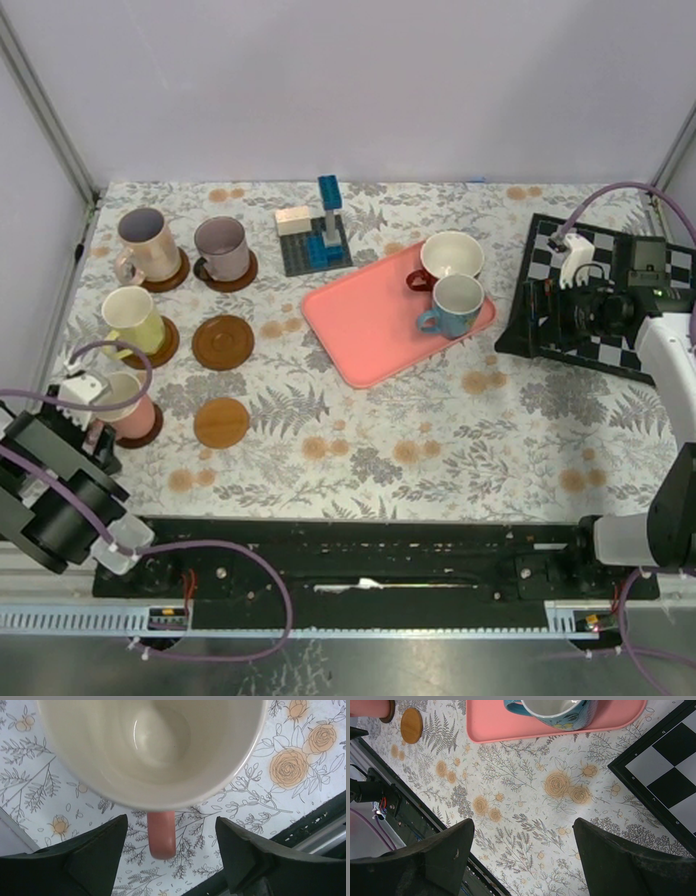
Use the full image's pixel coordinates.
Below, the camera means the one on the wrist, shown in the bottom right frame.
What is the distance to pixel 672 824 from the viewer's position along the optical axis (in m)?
0.21

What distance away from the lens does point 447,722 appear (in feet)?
1.32

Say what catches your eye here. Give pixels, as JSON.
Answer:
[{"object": "blue cup", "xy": [558, 712]}]

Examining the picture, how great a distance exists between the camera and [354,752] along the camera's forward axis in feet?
2.10

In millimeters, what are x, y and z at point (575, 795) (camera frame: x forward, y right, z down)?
(280, 80, -8)

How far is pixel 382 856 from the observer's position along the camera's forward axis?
0.07 meters

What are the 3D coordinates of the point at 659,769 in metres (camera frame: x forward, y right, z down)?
(0.209, 0.162, -0.036)

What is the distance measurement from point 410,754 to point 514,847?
388mm

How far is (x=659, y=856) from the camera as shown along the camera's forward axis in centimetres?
6.8

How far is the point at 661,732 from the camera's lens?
0.676 feet

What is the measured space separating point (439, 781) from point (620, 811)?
397mm

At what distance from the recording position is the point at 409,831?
1.650ft

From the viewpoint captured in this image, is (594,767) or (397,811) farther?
(397,811)

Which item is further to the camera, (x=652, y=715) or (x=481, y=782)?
(x=481, y=782)

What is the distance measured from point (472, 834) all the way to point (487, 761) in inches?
9.42

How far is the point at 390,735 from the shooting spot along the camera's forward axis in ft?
1.70

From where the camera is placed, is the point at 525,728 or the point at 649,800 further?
the point at 525,728

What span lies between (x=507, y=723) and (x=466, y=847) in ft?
0.87
